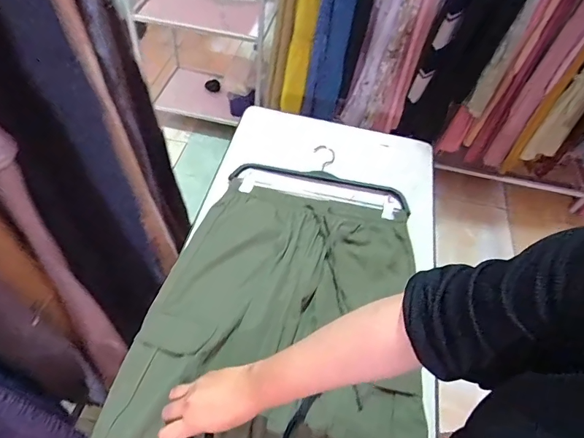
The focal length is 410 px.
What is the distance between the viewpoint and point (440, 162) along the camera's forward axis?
1.84 m

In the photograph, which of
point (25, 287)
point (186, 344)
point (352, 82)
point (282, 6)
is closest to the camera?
point (25, 287)

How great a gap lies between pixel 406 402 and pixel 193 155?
1608mm

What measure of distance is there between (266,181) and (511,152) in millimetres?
1418

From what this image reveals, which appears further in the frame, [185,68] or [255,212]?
[185,68]

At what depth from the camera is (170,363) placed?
1.929ft

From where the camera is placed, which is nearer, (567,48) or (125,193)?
(125,193)

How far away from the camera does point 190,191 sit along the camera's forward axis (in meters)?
2.04

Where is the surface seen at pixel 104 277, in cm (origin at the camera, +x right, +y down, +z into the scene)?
(-32.9, 10.3, 71.3)

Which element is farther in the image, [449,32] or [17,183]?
[449,32]

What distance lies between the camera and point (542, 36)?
1522 mm

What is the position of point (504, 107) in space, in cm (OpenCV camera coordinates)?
(86.2, -45.2, 165.2)

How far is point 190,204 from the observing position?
207.0 cm

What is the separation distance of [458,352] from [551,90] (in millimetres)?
1645

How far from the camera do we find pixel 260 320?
0.64m

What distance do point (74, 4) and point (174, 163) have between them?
5.092 ft

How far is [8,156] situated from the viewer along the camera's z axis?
0.42 meters

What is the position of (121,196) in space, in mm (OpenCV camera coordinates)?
(-236, -31, 562)

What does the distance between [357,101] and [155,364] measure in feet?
4.19

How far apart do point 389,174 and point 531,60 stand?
101.0 centimetres

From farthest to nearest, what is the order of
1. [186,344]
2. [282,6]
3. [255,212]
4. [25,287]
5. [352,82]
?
1. [352,82]
2. [282,6]
3. [255,212]
4. [186,344]
5. [25,287]

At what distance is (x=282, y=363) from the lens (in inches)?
18.45

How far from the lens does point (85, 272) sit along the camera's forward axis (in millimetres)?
693
